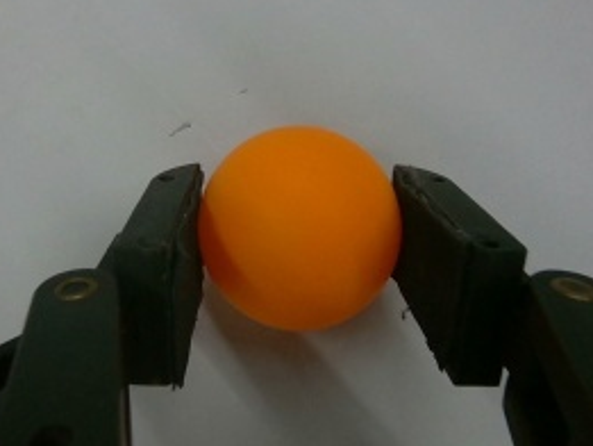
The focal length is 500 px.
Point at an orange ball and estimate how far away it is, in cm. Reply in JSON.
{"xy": [298, 208], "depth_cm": 7.6}
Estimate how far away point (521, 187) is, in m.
0.125
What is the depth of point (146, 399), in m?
0.106
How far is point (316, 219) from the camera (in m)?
0.076
